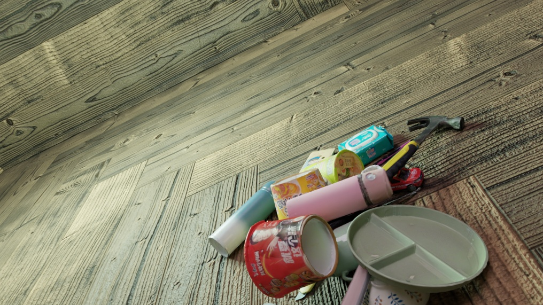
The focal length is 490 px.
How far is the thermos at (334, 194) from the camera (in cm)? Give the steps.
Edge pixels: (289, 217), (389, 181)
Actual size across the line of sight ≈ 20.5 cm
Size in pixels = sqrt((389 - 289)^2 + (217 - 181)^2) = 106 px
Distance = focal length * actual size / size in pixels = 490 * 20.5 / 106 = 94.8 cm
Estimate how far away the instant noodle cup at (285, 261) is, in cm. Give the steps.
Edge pixels: (243, 255), (338, 255)
Actual size across the line of sight ≈ 16.0 cm
Size in pixels = 338 - 243 = 95 px
Distance = focal length * actual size / size in pixels = 490 * 16.0 / 95 = 82.5 cm
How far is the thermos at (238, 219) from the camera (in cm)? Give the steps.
Edge pixels: (209, 242), (274, 181)
Actual size across the line of sight ≈ 21.5 cm
Size in pixels = sqrt((274 - 209)^2 + (242 - 181)^2) = 89 px
Distance = focal length * actual size / size in pixels = 490 * 21.5 / 89 = 118.4 cm
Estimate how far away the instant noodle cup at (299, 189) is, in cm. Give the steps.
Edge pixels: (274, 203), (326, 184)
Actual size across the line of sight ≈ 11.8 cm
Size in pixels = sqrt((326 - 274)^2 + (203 - 184)^2) = 55 px
Distance = focal length * actual size / size in pixels = 490 * 11.8 / 55 = 105.1 cm
